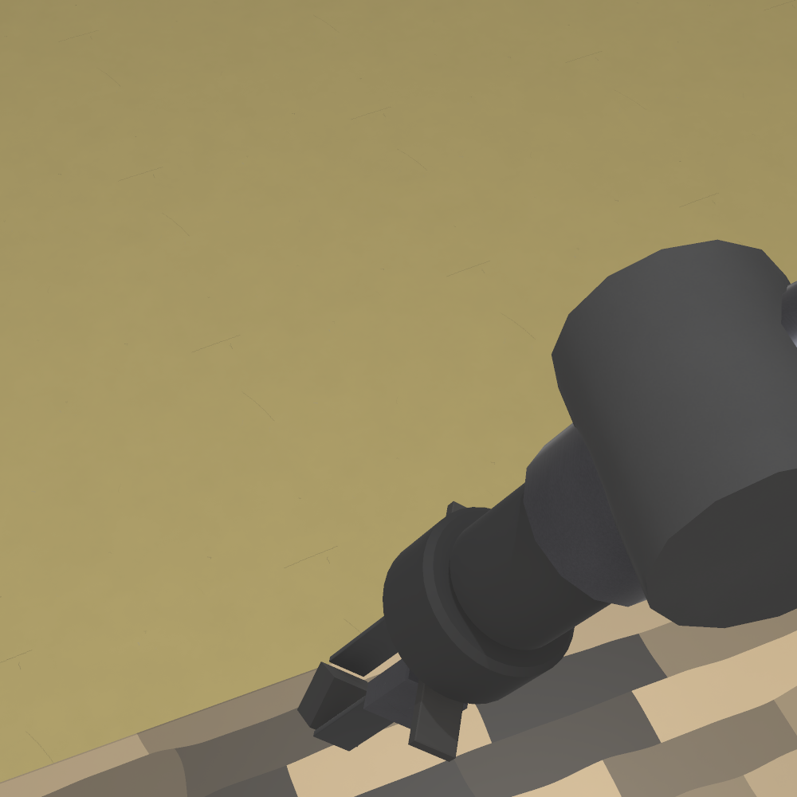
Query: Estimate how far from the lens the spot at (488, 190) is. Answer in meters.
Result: 2.27
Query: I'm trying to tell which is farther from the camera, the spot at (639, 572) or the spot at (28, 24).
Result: spot at (28, 24)
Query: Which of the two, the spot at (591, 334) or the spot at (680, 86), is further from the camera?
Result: spot at (680, 86)
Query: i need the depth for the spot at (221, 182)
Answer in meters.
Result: 2.29
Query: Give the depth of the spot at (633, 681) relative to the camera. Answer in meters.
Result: 0.92
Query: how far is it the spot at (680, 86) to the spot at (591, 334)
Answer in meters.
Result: 2.04
